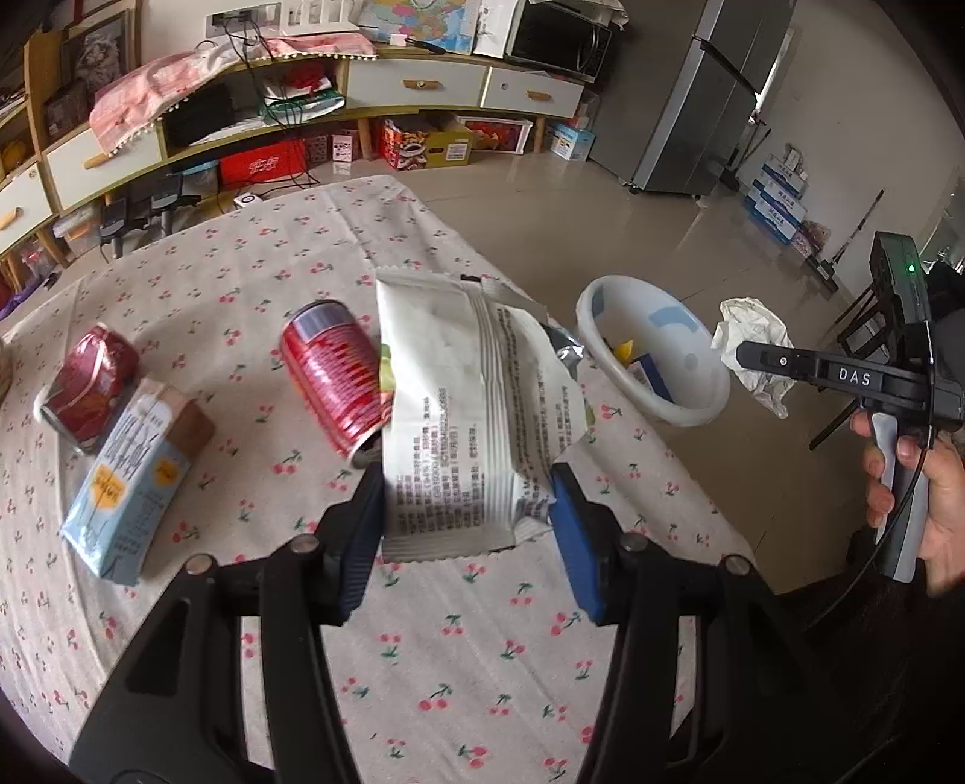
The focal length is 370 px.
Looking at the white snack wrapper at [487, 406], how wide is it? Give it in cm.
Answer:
Best guess: 6.0 cm.
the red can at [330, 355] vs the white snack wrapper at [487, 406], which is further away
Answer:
The red can.
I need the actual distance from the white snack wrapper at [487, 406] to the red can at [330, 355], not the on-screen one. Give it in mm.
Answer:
That's roughly 106 mm.
